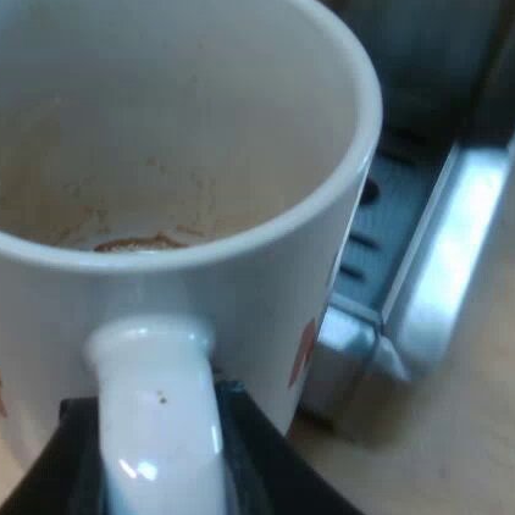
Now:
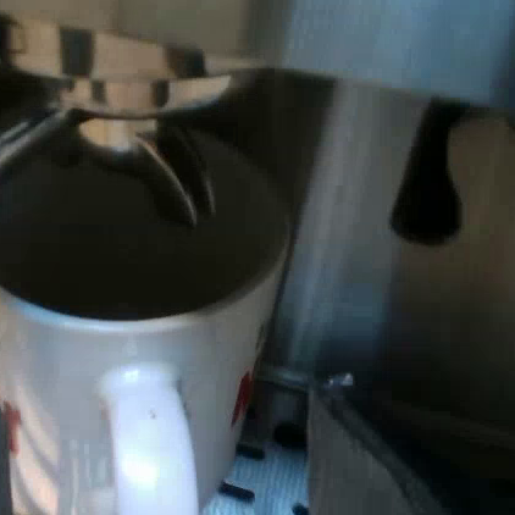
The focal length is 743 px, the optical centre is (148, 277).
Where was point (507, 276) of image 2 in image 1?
out of view
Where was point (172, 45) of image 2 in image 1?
out of view
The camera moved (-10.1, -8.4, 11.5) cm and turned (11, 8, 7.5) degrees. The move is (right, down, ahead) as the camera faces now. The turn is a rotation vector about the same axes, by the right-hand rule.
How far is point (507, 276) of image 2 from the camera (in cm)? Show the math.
Match in image 1: out of view, so can't triangulate
Depth by eye ≈ 20.8 cm
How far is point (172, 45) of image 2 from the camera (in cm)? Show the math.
Match in image 1: out of view, so can't triangulate
Depth by eye ≈ 8.0 cm
